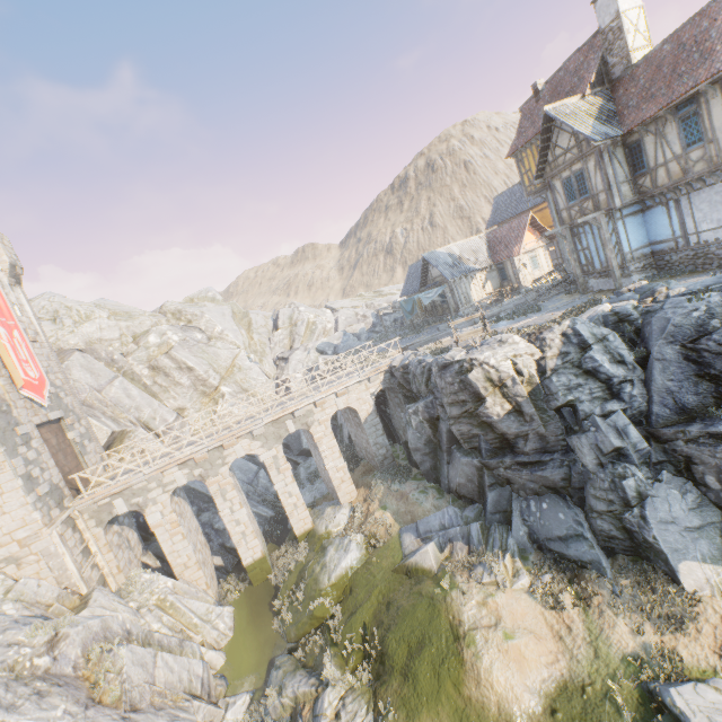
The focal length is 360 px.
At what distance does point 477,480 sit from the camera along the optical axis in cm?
1642

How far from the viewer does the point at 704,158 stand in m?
14.3

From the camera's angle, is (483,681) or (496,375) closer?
(483,681)

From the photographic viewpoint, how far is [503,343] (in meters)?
14.9

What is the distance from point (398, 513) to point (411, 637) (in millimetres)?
6496

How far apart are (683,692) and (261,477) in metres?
26.6

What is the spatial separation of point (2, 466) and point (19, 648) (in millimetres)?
6878

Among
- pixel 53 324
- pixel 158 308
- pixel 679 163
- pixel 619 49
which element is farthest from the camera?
pixel 158 308

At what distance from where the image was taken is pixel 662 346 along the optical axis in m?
12.2

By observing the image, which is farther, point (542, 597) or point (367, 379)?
point (367, 379)

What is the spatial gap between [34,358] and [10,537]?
9.27 metres

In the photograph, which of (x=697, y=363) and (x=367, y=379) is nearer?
(x=697, y=363)

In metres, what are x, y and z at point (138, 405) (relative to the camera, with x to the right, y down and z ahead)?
(-17.41, 3.48, 28.20)

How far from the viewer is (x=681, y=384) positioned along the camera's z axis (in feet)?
38.8

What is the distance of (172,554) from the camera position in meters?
18.1

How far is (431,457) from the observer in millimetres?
19328

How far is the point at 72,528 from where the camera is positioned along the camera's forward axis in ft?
52.5

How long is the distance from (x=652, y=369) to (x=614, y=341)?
1727 millimetres

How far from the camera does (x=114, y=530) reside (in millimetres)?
18344

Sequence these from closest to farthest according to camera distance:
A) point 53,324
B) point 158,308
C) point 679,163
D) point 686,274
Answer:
point 679,163 → point 686,274 → point 53,324 → point 158,308

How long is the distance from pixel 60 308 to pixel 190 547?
983 inches

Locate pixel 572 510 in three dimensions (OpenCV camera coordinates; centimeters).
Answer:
(781, 552, 1334)

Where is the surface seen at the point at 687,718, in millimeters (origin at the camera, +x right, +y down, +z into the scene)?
(7513, 8214, 8305)
